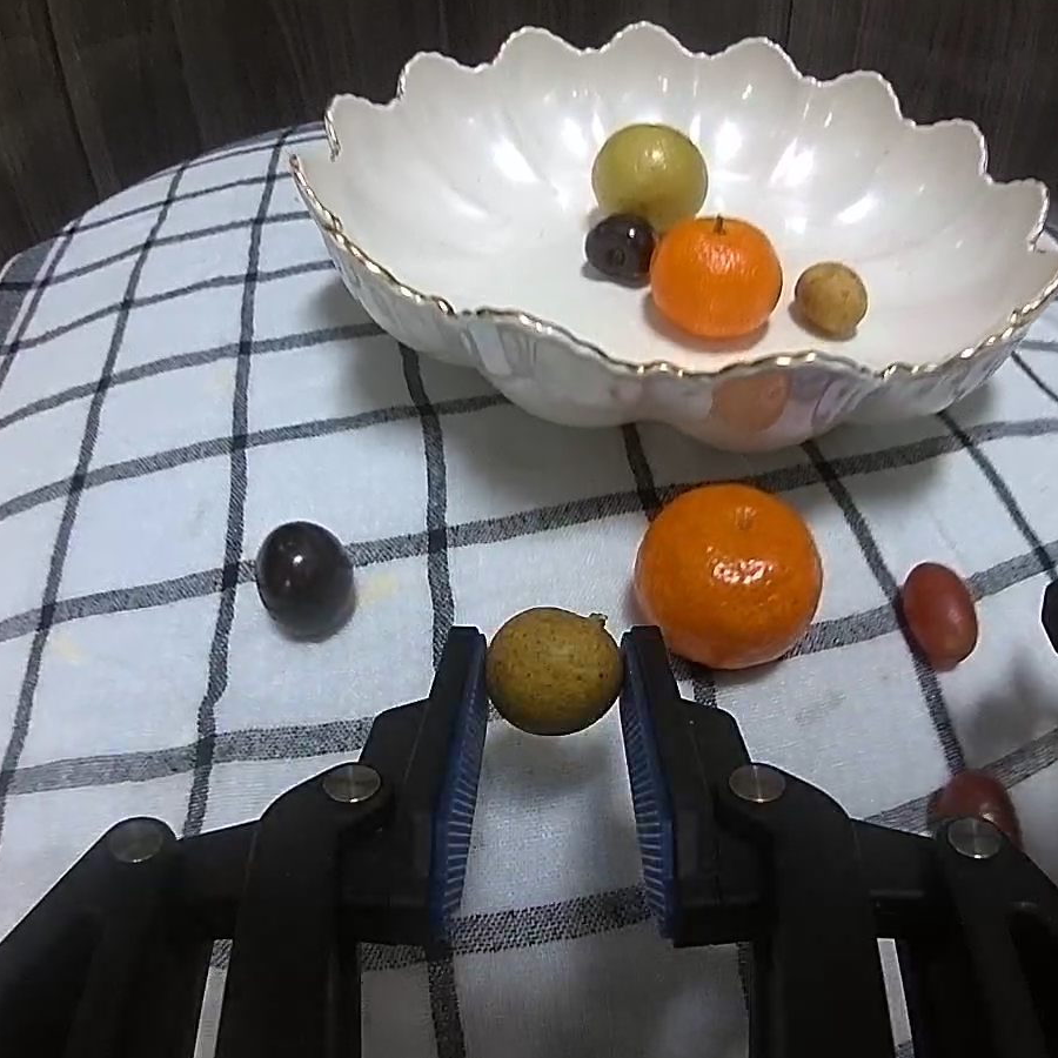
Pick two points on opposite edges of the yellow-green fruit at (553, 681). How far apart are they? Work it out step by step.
Real size ≈ 2.0 cm
Endpoints: (553, 608), (553, 734)
Size in pixels = 734 - 608 = 126 px
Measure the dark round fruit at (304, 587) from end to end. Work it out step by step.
Real size ≈ 2.8 cm
Endpoints: (304, 522), (304, 634)
Size in pixels = 634 - 522 = 112 px
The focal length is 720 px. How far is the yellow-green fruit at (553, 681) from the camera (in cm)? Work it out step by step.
Distance from the camera = focal length · real size / size in pixels = 720 · 2.0 / 126 = 11.4 cm
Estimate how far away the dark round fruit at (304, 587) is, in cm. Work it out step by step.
Distance from the camera = focal length · real size / size in pixels = 720 · 2.8 / 112 = 18.0 cm
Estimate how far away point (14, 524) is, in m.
0.192
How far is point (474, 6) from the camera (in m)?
0.662
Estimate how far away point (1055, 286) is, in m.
0.175
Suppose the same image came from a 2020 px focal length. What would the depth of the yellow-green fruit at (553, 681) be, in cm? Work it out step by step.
Distance from the camera = focal length · real size / size in pixels = 2020 · 2.0 / 126 = 32.1 cm
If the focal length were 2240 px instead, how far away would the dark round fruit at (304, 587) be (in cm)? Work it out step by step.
Distance from the camera = focal length · real size / size in pixels = 2240 · 2.8 / 112 = 56.0 cm
